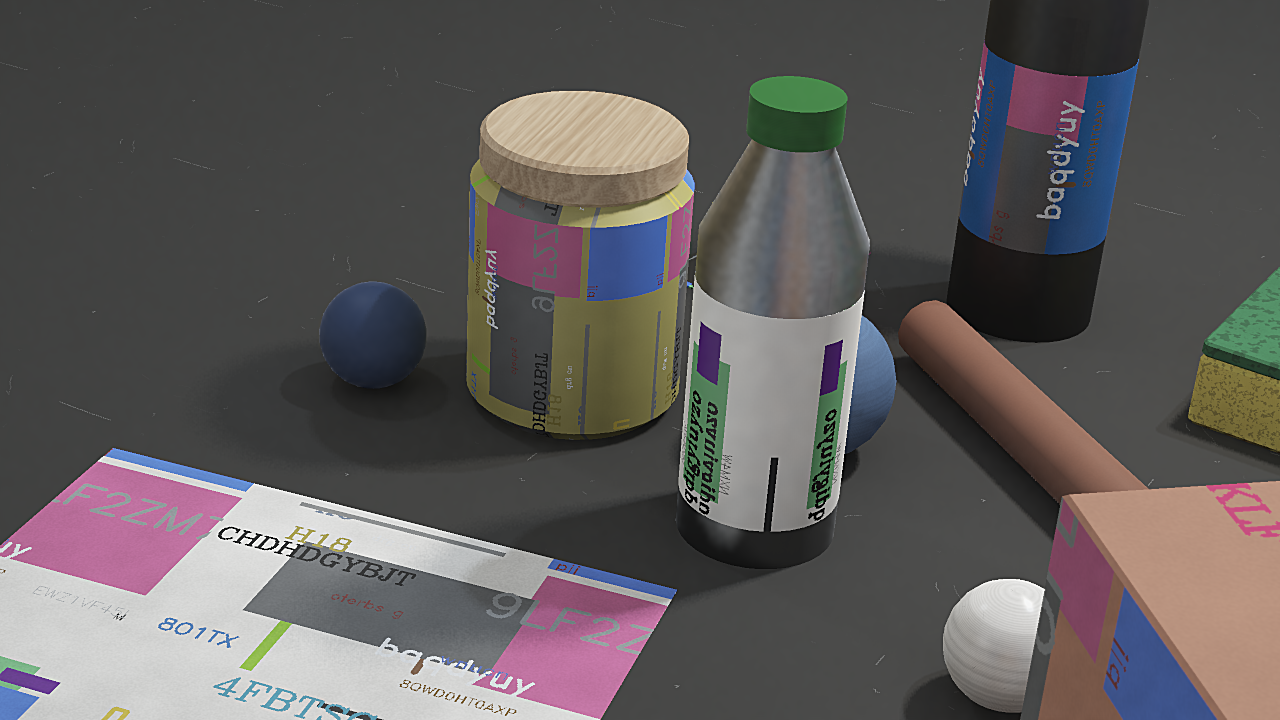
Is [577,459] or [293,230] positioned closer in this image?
[577,459]

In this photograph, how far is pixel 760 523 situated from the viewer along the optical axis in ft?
2.189

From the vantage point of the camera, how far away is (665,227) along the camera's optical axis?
0.708 m

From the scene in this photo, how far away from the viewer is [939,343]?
30.64 inches

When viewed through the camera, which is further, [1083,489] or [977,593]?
[1083,489]

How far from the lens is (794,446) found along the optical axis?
0.654m

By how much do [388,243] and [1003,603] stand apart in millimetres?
370

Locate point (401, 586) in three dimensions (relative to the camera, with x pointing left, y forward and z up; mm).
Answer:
(77, 655, -73)

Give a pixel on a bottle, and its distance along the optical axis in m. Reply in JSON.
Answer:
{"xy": [774, 337], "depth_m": 0.634}

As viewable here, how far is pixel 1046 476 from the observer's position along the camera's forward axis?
713 mm

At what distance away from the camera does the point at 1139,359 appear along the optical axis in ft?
2.696

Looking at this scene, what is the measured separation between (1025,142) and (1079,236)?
0.047 meters

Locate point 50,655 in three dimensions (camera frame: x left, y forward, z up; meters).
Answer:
(0.177, 0.614, -0.089)

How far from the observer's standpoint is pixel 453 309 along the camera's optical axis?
825 mm

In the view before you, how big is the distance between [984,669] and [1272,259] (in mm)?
389

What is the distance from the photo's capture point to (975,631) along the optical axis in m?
0.599

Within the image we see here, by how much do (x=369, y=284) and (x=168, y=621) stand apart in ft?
0.557

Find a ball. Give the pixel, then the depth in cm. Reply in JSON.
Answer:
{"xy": [372, 335], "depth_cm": 74.1}

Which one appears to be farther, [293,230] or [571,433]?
[293,230]
